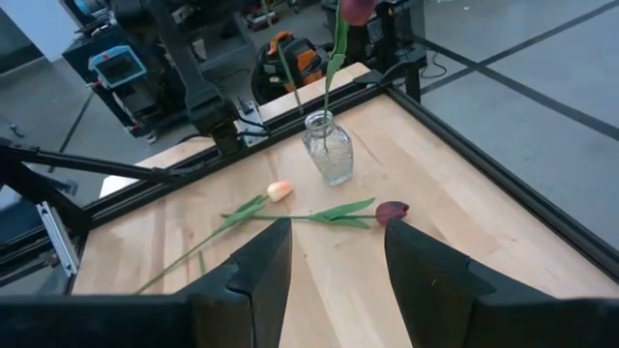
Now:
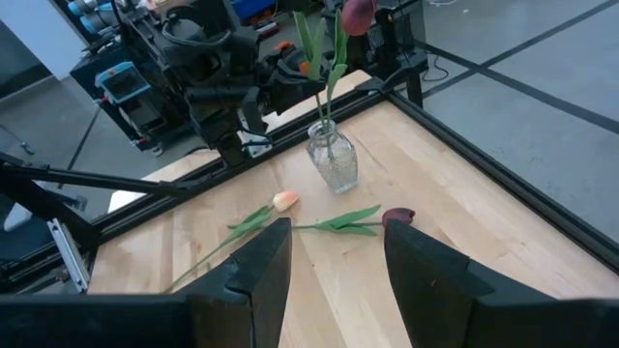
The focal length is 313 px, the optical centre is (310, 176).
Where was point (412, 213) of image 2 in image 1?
[406, 207]
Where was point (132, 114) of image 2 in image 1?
[125, 100]
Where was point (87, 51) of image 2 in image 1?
[80, 33]
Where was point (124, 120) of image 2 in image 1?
[117, 105]
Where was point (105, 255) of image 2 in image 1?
[96, 241]
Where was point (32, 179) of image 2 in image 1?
[22, 161]
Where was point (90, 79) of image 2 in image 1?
[83, 62]
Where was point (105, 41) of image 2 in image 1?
[100, 23]
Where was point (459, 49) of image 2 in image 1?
[458, 47]
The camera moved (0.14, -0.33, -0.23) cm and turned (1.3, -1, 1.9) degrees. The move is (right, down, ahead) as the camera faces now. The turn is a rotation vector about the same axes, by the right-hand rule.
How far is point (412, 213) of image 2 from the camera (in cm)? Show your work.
Same point in image 1: (406, 207)
Lens distortion: small
Without the rotation = (406, 207) rotated by (-1.3, 1, -1.9) degrees = (413, 211)
Shift in y = 211 - 213 = -2 px, too small to triangulate
Estimated depth: about 44.9 cm
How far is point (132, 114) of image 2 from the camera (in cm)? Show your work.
Same point in image 1: (125, 100)
Lens distortion: small
Without the rotation = (125, 100) rotated by (-1.3, 1, -1.9) degrees = (131, 114)
Shift in x = 131 - 132 = -1 px, too small to triangulate
Estimated depth: about 258.6 cm
